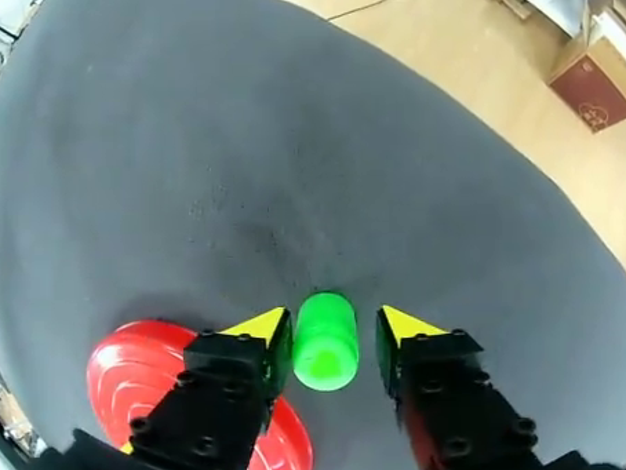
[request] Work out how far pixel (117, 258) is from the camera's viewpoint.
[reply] 16.5 cm
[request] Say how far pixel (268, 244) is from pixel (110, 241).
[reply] 11.8 cm
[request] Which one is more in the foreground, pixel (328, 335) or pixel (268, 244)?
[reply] pixel (328, 335)
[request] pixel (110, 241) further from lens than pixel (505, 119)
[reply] no
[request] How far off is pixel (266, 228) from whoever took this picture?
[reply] 14.8 cm
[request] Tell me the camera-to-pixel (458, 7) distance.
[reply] 80.0 cm
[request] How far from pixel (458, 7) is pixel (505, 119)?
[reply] 52.5 cm
